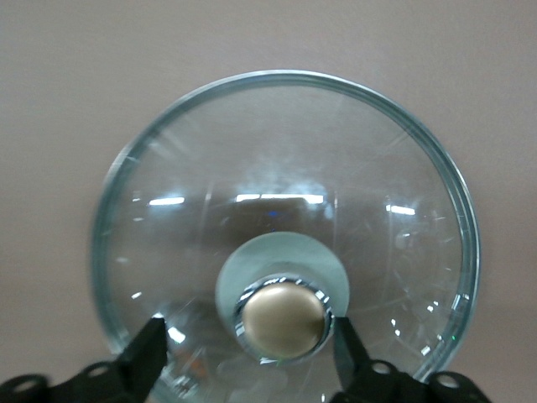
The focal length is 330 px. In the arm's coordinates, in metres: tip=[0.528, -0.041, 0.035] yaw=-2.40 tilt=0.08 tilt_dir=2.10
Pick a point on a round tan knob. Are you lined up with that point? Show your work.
Round tan knob: at (284, 314)
Where the gripper would land: (250, 328)
Gap right in the picture ≈ 0.017 m
Gap up in the picture ≈ 0.020 m
Picture right, in the arm's axes = (cos(yaw), sin(yaw)) = (cos(-2.40), sin(-2.40)) = (-0.737, -0.675)
Picture up, in the arm's axes = (-sin(yaw), cos(yaw)) = (0.675, -0.737)
Move = gap right × picture right + gap up × picture up = 0.017 × (-0.737, -0.675) + 0.020 × (0.675, -0.737) = (0.001, -0.026) m
New position = tip + move = (0.528, -0.041) + (0.001, -0.026) = (0.529, -0.067) m
Length of the move = √(0.001² + (-0.026)²) = 0.026 m
Lined up (within 0.02 m)? 0.026 ≥ 0.02, so no
